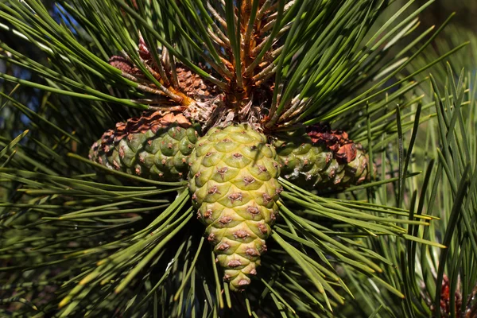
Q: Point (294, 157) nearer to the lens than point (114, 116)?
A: Yes
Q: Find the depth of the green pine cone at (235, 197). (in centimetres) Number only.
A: 32.9
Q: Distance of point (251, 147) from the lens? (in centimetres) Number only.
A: 34.0
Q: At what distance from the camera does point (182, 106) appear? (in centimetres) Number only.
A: 37.9
